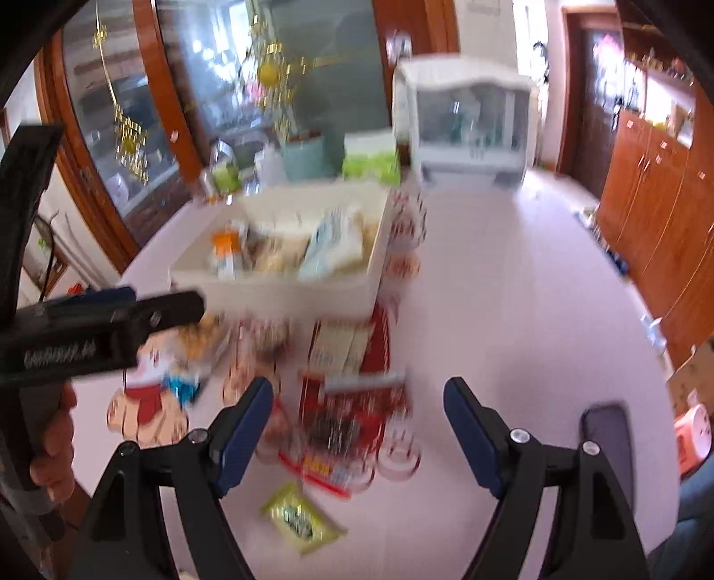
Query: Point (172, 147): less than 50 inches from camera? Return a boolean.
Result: true
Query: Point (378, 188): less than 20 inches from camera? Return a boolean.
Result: true
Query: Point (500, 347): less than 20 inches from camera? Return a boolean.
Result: true
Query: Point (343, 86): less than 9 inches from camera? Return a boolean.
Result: false
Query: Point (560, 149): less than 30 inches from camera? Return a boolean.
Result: false
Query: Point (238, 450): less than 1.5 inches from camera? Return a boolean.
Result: false
